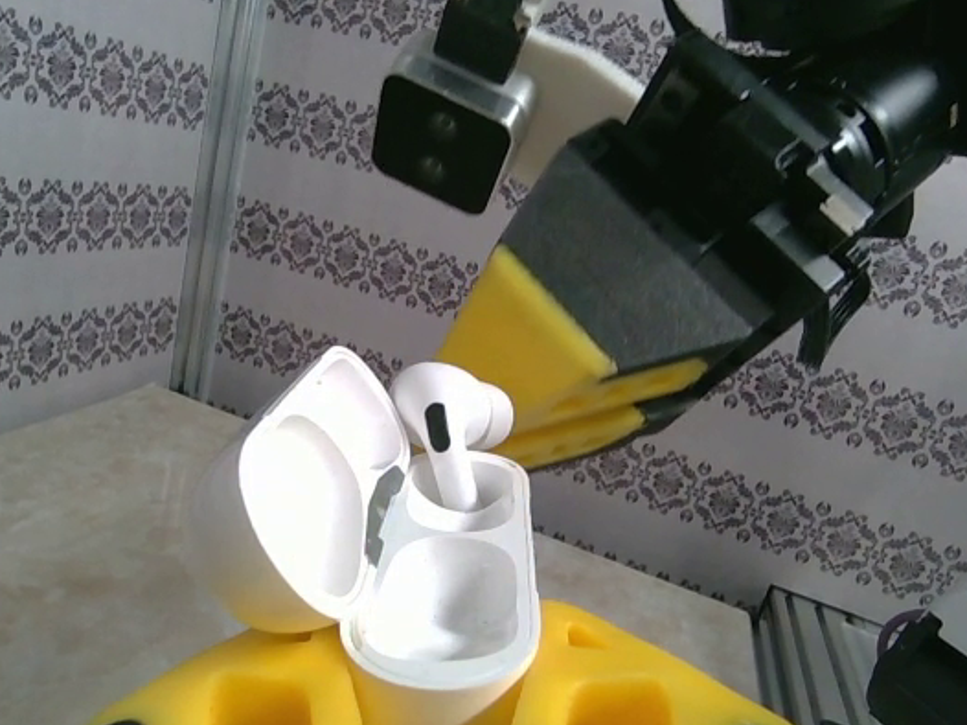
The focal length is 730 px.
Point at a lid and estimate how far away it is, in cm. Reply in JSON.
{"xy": [289, 506], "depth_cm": 7.5}
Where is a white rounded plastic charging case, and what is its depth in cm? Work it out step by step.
Pixel: (318, 529)
Edges: (234, 444), (536, 651)
Apparent size = √((536 − 234)² + (651 − 444)²) = 366 px
Real size ≈ 3.7 cm
Distance from the camera = focal length × real size / apparent size = 730 × 3.7 / 366 = 7.4 cm
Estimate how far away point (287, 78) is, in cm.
81.6
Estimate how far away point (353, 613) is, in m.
0.076
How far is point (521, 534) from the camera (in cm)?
9.6
